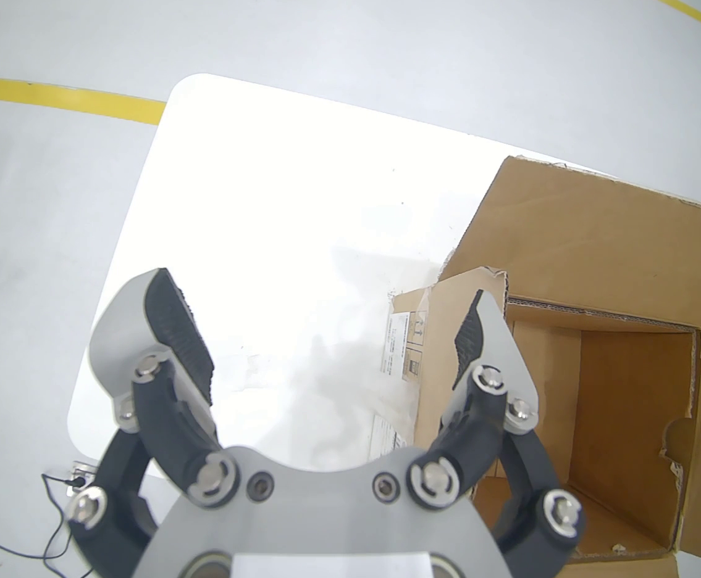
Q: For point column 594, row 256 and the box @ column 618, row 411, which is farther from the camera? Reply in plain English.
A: Depth comparison of point column 594, row 256 and the box @ column 618, row 411: the farther is the box @ column 618, row 411.
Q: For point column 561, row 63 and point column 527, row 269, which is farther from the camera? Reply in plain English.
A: Depth comparison of point column 561, row 63 and point column 527, row 269: the farther is point column 561, row 63.
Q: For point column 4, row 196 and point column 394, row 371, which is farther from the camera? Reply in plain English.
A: Depth comparison of point column 4, row 196 and point column 394, row 371: the farther is point column 4, row 196.
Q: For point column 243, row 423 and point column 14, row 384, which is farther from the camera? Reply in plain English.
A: Depth comparison of point column 243, row 423 and point column 14, row 384: the farther is point column 14, row 384.
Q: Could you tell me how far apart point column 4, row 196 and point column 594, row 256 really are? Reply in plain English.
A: Straight-line distance, point column 4, row 196 to point column 594, row 256: 163.5cm.
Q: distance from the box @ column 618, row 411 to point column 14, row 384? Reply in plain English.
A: Between the box @ column 618, row 411 and point column 14, row 384, the distance is 154.6cm.
